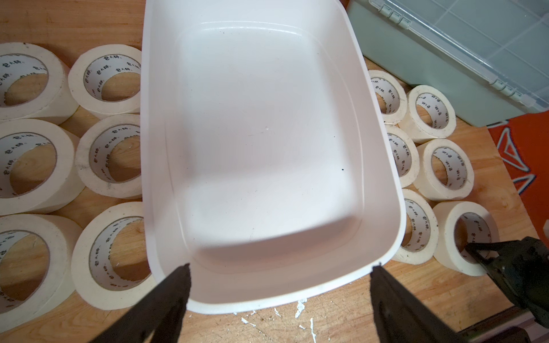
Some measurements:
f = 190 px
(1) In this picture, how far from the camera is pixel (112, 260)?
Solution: 26.2 cm.
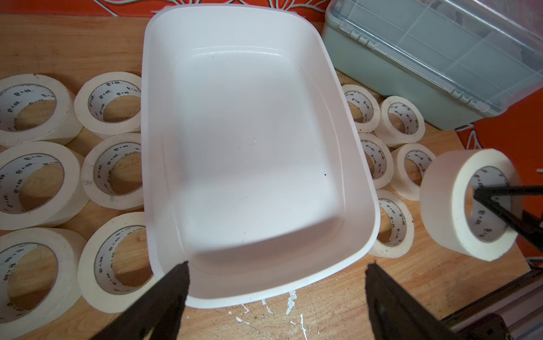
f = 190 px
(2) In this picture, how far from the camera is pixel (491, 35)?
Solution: 30.5 cm.
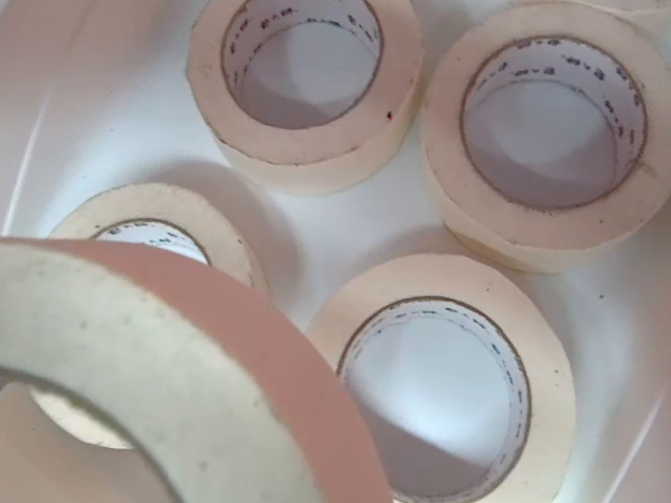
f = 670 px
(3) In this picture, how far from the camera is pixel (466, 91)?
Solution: 31.5 cm.
